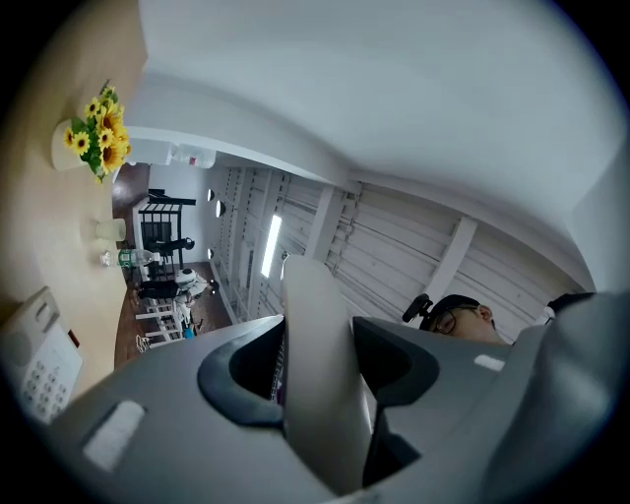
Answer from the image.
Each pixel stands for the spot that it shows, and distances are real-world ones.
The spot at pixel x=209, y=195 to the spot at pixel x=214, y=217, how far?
0.85 m.
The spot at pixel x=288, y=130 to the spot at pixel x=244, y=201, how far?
4.21 m.
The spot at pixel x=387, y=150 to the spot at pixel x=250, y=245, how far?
4.28 m.
